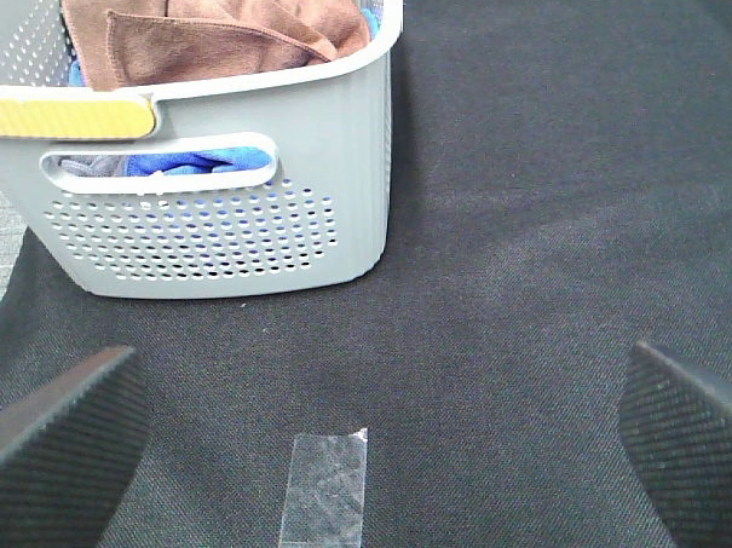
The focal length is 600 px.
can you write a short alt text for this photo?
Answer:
a light grey plastic basket of brown and blue cloths sits on a dark fabric surface.
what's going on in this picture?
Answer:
a gripper's two dark ridged fingers are over a black fabric surface, with a perforated basket of cloths at the upper left and a strip of clear tape at the bottom.
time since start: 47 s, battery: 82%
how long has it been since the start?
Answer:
47 seconds
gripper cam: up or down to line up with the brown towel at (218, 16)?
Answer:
up
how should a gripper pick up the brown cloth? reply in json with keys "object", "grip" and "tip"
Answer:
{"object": "brown cloth", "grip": "pinch a raised fold from above", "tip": "lift slowly so it doesn't drag other cloths out with it"}
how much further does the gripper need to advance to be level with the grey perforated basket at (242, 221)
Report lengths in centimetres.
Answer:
24 cm
